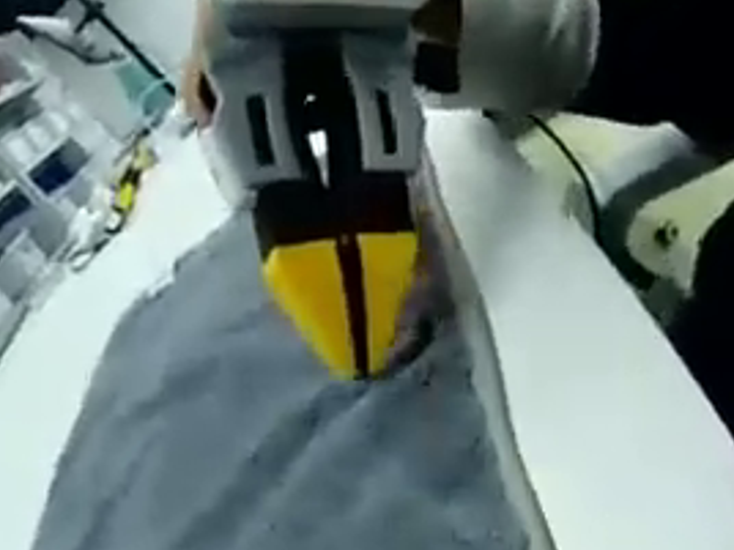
From where the picture was taken, the point at (439, 64) is about 239 mm away.
The camera sees the point at (450, 15) at a depth of 266 mm.
Seen from the camera, of the point at (480, 108) and the point at (217, 425) the further one is the point at (480, 108).
Looking through the camera, the point at (286, 72) is about 206 mm away.
